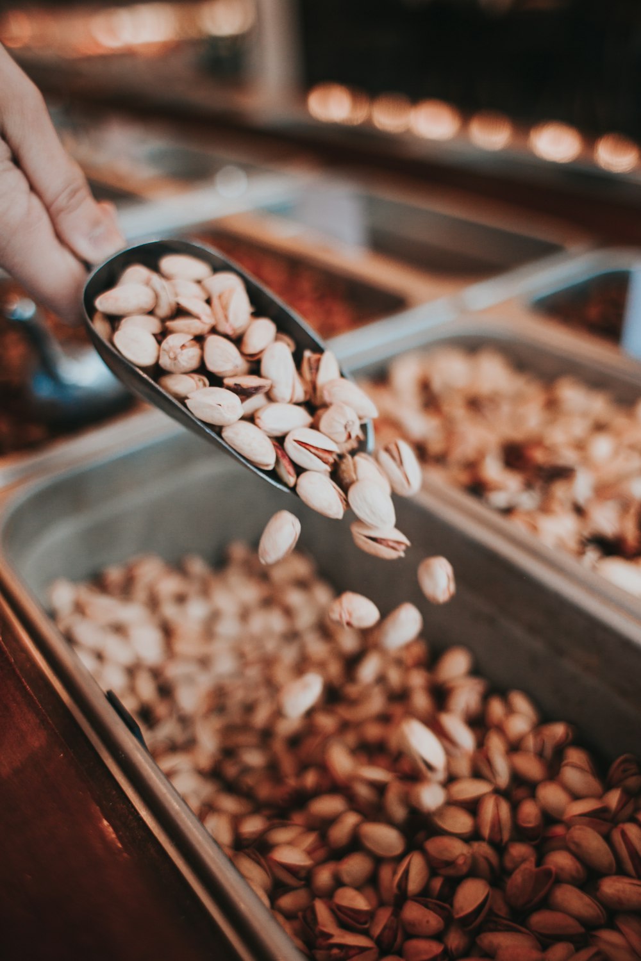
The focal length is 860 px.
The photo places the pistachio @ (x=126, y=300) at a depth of 276 mm.
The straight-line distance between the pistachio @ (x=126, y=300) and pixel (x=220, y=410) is 50 mm.
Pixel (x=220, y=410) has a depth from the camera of 262 mm.
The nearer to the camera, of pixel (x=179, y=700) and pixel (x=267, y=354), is pixel (x=267, y=354).
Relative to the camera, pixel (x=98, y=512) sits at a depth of 377 mm.
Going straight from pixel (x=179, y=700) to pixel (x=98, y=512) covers 95 mm.
